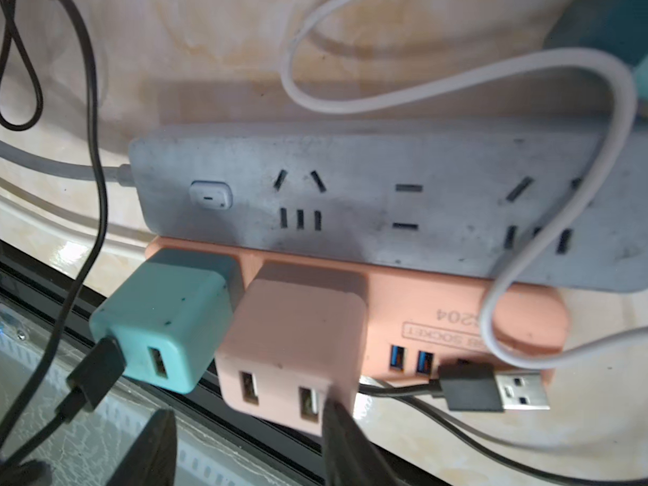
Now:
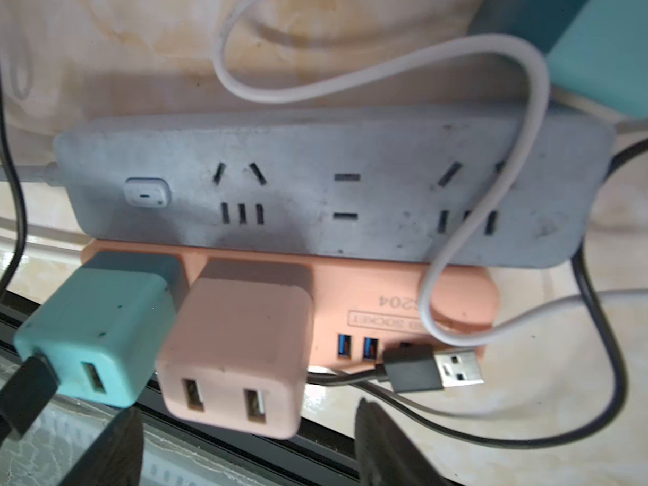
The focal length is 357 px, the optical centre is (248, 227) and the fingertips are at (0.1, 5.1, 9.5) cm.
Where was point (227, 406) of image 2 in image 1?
[281, 401]
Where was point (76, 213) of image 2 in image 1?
[144, 212]
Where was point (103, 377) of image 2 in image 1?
[166, 363]
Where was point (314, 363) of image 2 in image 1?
[365, 373]
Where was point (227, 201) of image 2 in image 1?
[286, 206]
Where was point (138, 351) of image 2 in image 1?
[197, 343]
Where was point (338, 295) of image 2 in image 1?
[393, 305]
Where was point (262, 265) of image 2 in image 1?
[318, 270]
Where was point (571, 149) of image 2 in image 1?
out of view
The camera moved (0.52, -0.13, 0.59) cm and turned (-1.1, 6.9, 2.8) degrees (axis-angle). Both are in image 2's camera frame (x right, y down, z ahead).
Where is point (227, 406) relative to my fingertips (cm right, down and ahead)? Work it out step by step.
Match in image 1: (281, 401)
Lens distortion: small
Without the rotation = (281, 401) rotated by (1.1, -6.9, -2.8) degrees = (246, 391)
Shift in x = 246 - 227 = 19 px
Pixels from centre = 246 - 248 = -2 px
Depth = (focal length * move right - pixels from centre * move ahead) / shift = (357 * 0.52 - (-2) * 0.59) / 19 = (185.64 - (-1.18)) / 19 = 186.82 / 19 = 9.8 cm
Right of the camera: about -0.6 cm
Down from the camera: about 4.6 cm
From the fingertips = (right, down, depth) - fingertips = (-0.6, 4.6, 9.8) - (0.1, 5.1, 9.5) = (-0.7, -0.5, 0.3) cm
Between the fingers? yes
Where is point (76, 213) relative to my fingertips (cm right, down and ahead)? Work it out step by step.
Match in image 1: (144, 212)
Lens distortion: small
Without the rotation = (144, 212) rotated by (1.1, -6.9, -2.8) degrees = (94, 211)
Shift in x = 94 - 76 = 18 px
Pixels from centre = 94 - 248 = -154 px
Depth = (focal length * move right - pixels from centre * move ahead) / shift = (357 * 0.52 - (-154) * 0.59) / 18 = (185.64 - (-90.86)) / 18 = 276.5 / 18 = 15.4 cm
Right of the camera = (x - centre x) * depth / focal length = (76 - 248) * 15.4 / 357 = -7.4 cm
Down from the camera = (y - centre y) * depth / focal length = (213 - 227) * 15.4 / 357 = -0.6 cm
From the fingertips = (right, down, depth) - fingertips = (-7.4, -0.6, 15.4) - (0.1, 5.1, 9.5) = (-7.5, -5.7, 5.9) cm
Between the fingers? no
